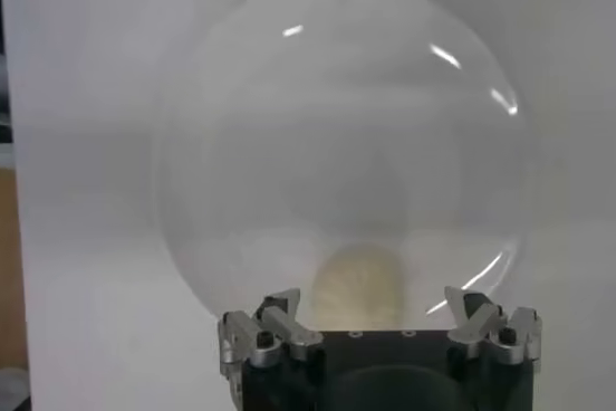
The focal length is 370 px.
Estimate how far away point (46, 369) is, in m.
0.301
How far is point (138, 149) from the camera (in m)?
0.304
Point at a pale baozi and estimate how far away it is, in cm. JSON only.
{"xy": [356, 285], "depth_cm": 32.5}
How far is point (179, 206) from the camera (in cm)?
30.4
